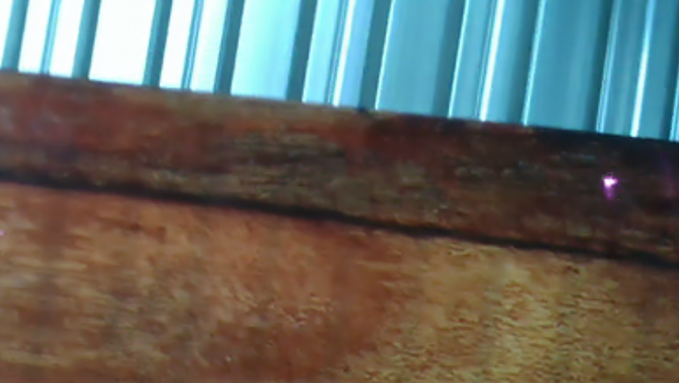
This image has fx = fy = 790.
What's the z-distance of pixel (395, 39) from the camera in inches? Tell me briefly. The camera is 17.6 in from pixel (395, 39).
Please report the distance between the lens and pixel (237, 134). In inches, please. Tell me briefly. Maybe 17.1 in.
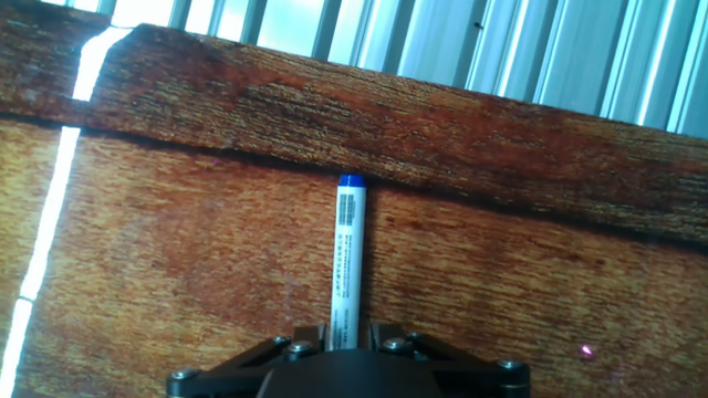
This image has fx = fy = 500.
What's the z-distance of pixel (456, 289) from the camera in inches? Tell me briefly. The camera is 11.0 in from pixel (456, 289).
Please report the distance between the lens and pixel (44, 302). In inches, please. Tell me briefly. Maybe 10.8 in.
